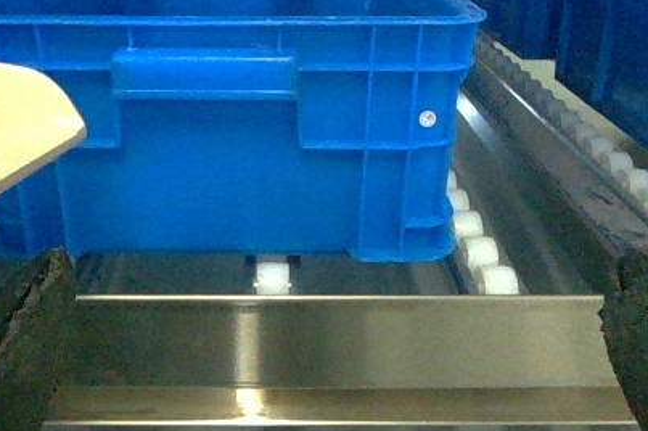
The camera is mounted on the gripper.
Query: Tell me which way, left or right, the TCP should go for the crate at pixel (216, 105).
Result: Left
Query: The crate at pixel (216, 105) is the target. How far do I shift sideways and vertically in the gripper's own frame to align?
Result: Left: 1.9 inches, then down: 4.3 inches
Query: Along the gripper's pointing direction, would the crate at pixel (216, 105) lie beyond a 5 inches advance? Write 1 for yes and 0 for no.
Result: 1
